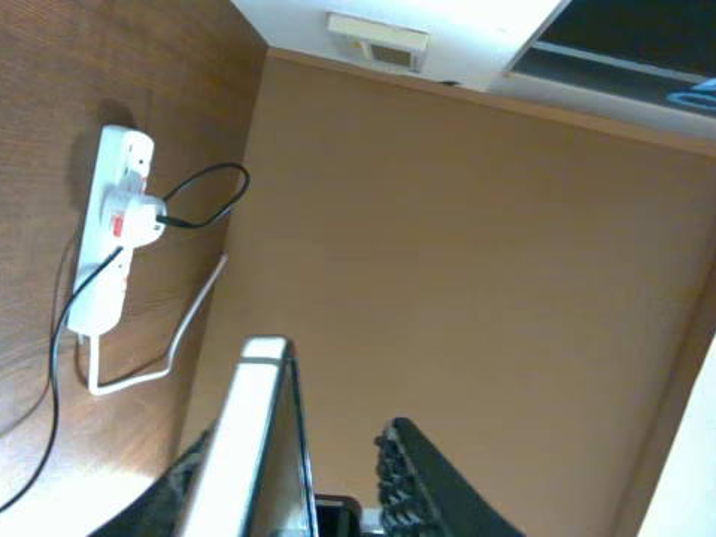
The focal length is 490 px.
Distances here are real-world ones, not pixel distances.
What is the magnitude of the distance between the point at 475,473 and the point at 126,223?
0.708 m

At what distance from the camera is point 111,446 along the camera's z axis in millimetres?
623

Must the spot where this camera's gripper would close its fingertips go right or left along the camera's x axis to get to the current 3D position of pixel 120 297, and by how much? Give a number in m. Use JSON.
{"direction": "left", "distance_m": 0.243}

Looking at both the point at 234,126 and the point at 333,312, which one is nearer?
the point at 234,126

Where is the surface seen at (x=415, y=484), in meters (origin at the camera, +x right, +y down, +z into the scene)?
(0.009, 0.035, 0.079)

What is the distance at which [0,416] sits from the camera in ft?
1.296

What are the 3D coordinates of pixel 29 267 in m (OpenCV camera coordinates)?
(-0.272, -0.001, 0.380)

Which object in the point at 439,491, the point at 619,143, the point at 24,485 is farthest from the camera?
the point at 619,143

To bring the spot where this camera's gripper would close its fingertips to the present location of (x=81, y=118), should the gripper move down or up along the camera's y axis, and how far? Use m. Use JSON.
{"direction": "up", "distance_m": 0.162}

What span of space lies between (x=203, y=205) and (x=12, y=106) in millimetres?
389

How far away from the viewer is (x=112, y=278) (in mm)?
468

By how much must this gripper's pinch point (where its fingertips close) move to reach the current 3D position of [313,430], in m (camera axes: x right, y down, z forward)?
(-0.073, 0.258, 0.776)

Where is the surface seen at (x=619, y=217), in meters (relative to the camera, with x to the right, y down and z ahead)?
(0.406, -0.080, 0.779)

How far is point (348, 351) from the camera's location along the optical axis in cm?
84.6

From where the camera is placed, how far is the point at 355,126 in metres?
0.804

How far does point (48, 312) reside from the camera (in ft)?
1.386

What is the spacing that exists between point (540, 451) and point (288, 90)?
0.738m

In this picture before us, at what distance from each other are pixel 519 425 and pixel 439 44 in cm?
60.7

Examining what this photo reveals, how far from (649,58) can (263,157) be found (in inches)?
22.50

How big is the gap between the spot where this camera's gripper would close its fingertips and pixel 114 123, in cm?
44.6

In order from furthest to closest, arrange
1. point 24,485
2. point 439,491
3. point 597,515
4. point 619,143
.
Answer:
point 597,515 > point 619,143 > point 24,485 > point 439,491

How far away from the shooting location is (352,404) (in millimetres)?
856

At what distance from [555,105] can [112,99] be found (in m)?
0.641

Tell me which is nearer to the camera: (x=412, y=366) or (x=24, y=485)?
(x=24, y=485)

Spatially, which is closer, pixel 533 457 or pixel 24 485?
pixel 24 485

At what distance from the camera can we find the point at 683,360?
78.0 centimetres

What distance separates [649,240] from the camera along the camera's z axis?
77.9 cm
